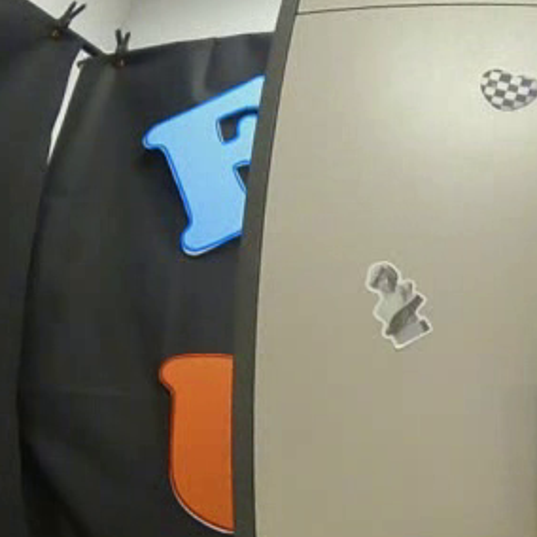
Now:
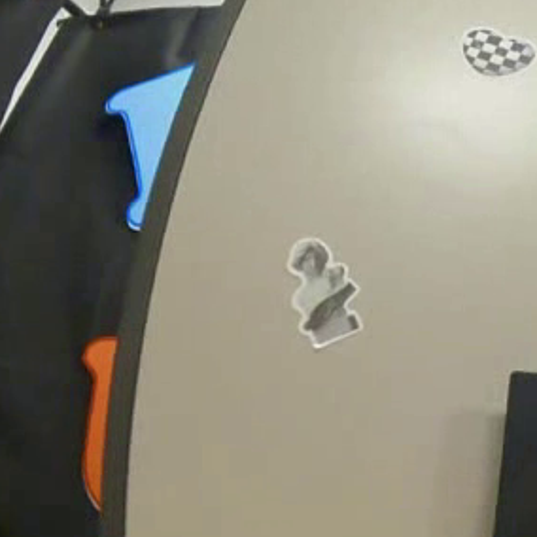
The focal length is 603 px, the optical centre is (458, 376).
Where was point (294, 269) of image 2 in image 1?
[371, 288]
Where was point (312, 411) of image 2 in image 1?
[401, 398]
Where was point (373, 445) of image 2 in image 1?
[451, 420]
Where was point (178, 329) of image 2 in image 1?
[283, 344]
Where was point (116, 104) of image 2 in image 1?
[153, 139]
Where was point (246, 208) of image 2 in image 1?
[324, 242]
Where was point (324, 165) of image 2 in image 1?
[382, 201]
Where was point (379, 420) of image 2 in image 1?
[453, 401]
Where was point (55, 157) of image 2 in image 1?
[102, 193]
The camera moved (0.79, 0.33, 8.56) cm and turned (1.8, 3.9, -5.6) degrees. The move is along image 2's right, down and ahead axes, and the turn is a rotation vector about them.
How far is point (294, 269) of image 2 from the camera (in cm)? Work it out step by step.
Same point in image 1: (371, 288)
Lens distortion: too large to triangulate
Depth by eye ≈ 30.2 cm
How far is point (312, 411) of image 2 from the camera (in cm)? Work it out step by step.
Same point in image 1: (401, 398)
Lens distortion: small
With the camera's turn undone = (401, 398) rotated by (-1.8, -3.9, 5.6) degrees = (356, 410)
Parallax in x = 356 - 312 = 44 px
Pixels from centre = 356 - 458 = -102 px
Depth = (focal length * move right - pixels from centre * move ahead) / parallax = (603 * 0.79 - (-102) * 8.56) / 44 = (476.37 - (-873.12)) / 44 = 1349.49 / 44 = 30.7 cm
